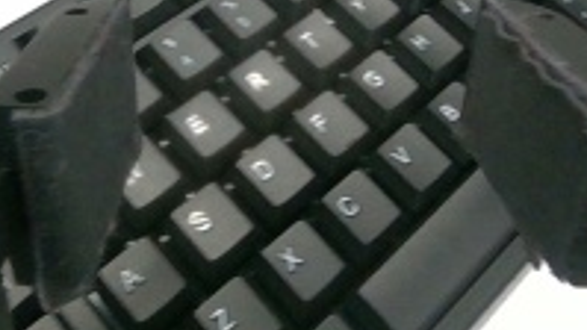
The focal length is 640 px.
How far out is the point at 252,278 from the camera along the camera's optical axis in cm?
14.1

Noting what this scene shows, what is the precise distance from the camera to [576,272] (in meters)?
0.086

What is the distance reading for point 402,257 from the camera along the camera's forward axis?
146 millimetres

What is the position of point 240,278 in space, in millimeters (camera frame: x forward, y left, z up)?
(137, 11, -24)

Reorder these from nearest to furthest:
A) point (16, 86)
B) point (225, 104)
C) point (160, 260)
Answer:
point (16, 86)
point (160, 260)
point (225, 104)

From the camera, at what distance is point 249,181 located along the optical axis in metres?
0.145

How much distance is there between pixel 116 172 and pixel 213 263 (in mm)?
44

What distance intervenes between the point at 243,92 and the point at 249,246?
3.7cm

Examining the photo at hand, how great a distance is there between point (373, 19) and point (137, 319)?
9.5cm

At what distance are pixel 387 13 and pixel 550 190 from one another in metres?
0.093

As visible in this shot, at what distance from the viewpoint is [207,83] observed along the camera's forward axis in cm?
15.7

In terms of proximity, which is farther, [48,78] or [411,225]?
[411,225]

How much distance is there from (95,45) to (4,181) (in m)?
0.024

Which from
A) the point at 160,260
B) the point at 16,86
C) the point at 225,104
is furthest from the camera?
the point at 225,104

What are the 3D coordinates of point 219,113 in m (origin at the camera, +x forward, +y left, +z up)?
(0.150, 0.018, 0.012)

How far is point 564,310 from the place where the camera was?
16.6 cm

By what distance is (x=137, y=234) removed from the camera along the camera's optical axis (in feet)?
0.460

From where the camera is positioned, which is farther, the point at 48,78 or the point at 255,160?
the point at 255,160

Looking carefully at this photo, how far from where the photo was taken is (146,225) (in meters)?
0.141

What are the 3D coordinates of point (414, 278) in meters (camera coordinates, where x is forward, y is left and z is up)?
(0.144, -0.026, -0.024)

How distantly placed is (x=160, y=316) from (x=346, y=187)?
50 mm

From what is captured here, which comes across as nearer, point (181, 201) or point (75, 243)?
point (75, 243)

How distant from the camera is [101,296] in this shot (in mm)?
133
